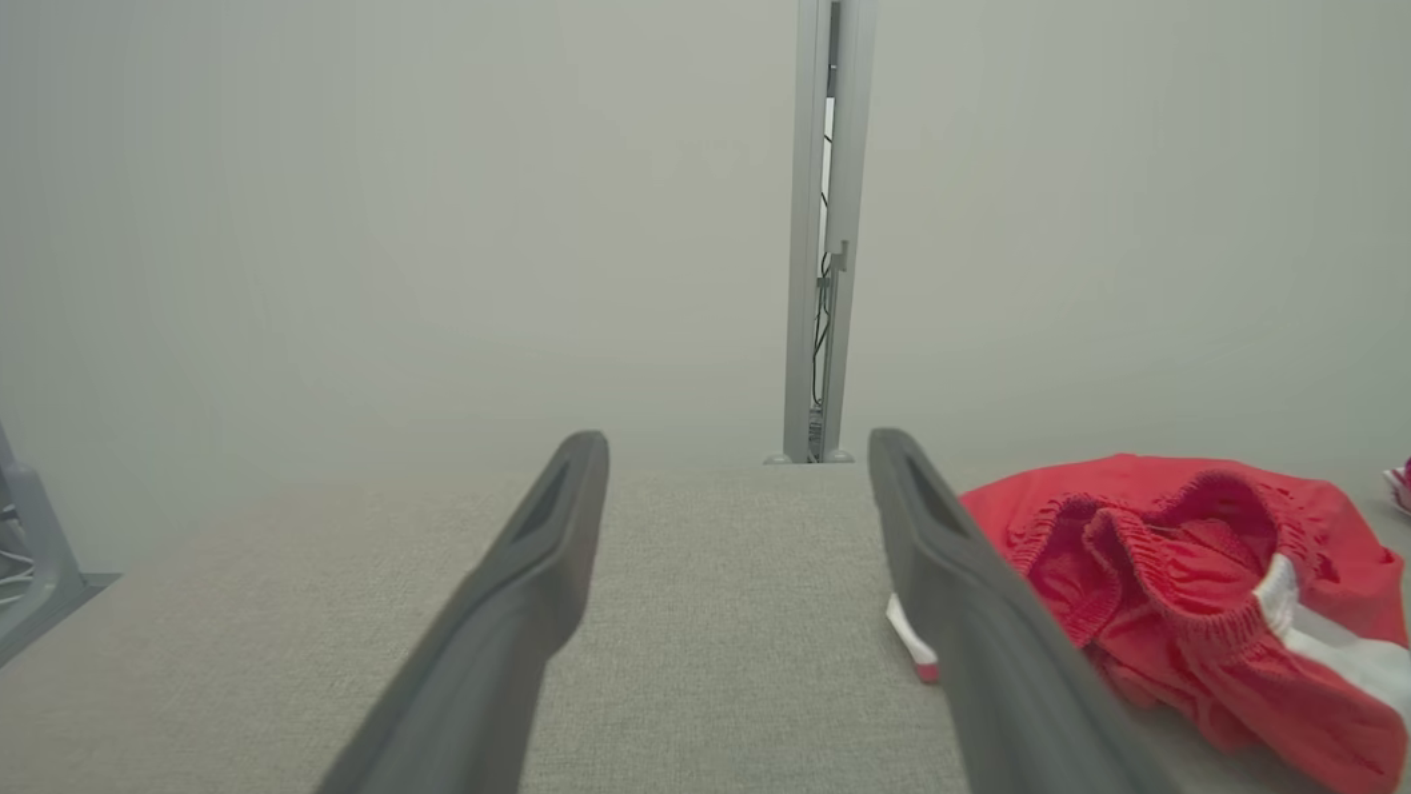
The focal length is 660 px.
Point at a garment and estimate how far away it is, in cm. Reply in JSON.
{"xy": [1210, 602], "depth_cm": 22.8}
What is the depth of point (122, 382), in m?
0.74
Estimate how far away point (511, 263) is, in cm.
70.9
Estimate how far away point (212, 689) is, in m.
0.29
